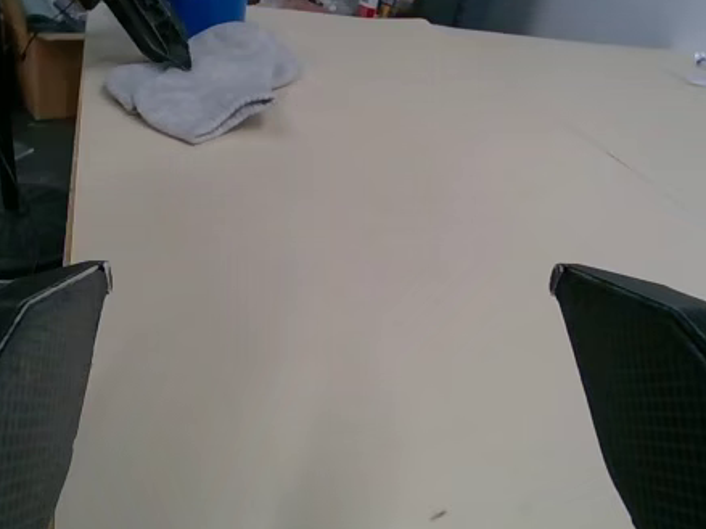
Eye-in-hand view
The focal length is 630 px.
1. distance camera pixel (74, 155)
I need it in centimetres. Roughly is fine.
35 centimetres, roughly.
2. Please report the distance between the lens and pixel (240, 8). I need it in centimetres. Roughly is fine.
I'd say 52 centimetres.
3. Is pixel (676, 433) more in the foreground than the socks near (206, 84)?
Yes.
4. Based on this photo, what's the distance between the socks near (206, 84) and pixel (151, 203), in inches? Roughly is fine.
They're about 5 inches apart.
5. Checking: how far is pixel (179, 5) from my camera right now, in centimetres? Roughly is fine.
Pixel (179, 5) sits about 48 centimetres away.
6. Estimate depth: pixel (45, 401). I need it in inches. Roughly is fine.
It's about 3 inches away.
